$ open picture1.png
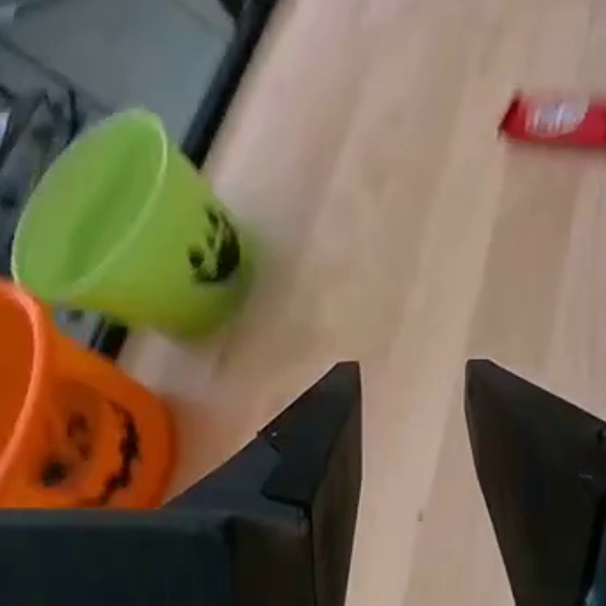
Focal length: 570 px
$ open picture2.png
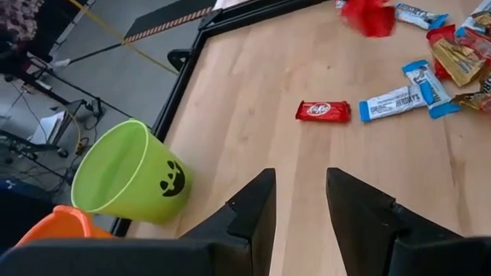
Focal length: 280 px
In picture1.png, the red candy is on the right.
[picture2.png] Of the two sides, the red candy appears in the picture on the right.
